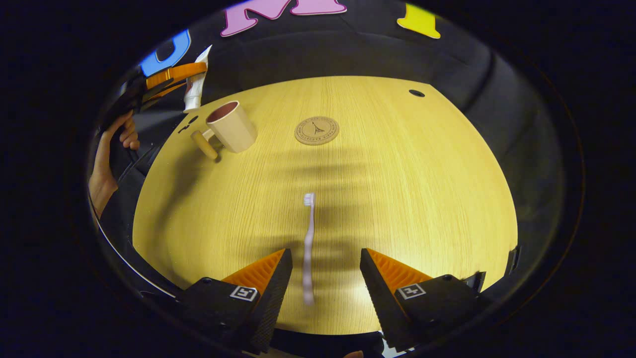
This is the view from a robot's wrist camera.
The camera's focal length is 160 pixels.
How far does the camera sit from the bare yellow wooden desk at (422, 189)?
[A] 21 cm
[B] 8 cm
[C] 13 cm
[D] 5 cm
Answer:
[A] 21 cm
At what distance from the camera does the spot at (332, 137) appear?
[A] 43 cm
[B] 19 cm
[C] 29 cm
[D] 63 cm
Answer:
[C] 29 cm
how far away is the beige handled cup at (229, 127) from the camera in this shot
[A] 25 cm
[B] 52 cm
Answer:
[A] 25 cm
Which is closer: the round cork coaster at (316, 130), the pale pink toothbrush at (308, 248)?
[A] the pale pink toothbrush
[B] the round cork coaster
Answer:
[A] the pale pink toothbrush
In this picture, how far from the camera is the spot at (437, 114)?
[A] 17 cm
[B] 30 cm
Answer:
[B] 30 cm
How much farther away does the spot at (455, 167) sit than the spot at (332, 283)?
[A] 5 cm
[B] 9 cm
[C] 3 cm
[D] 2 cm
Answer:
[A] 5 cm
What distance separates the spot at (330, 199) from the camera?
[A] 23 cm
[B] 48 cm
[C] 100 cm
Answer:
[A] 23 cm
